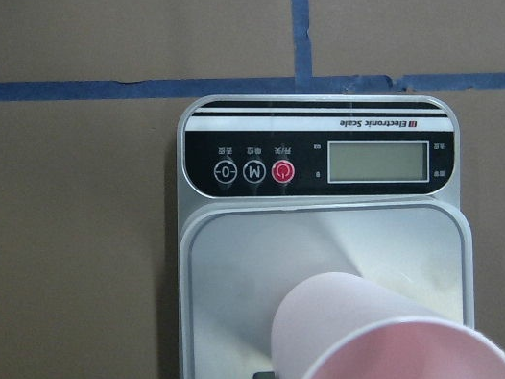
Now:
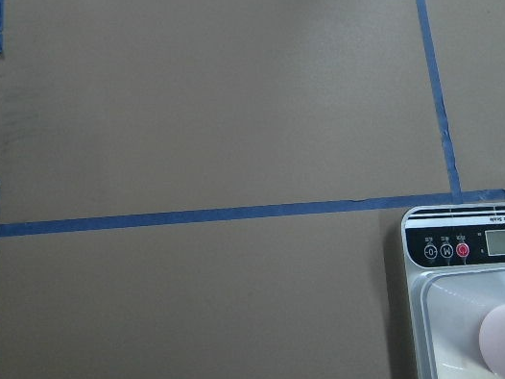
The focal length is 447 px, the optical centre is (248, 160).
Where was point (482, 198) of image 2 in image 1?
[347, 89]
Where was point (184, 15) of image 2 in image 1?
out of view
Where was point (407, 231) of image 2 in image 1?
[188, 135]
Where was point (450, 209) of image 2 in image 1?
[271, 102]
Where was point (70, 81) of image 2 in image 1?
out of view
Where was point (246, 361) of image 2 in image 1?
out of view
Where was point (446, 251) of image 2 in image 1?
[254, 172]
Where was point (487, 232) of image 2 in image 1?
[331, 144]
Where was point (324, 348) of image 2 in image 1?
[50, 311]
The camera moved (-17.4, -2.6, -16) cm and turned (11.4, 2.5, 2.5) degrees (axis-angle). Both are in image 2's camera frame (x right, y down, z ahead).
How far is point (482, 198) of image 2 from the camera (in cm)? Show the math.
Same point in image 1: (347, 89)
Lens distortion: small
Without the rotation = (347, 89) rotated by (-11.4, -2.5, -2.5) degrees = (324, 175)
Shift in x = 324 - 482 = -158 px
Pixels from centre = 324 - 248 = 76 px
Depth = (focal length * move right - pixels from centre * move ahead) / shift = (447 * (-17.4) - 76 * (-16)) / (-158) = (-7777.8 - (-1216)) / (-158) = -6561.8 / (-158) = 41.5 cm
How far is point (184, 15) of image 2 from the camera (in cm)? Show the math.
Same point in image 1: out of view, so can't triangulate
Estimated depth ~ 41.3 cm
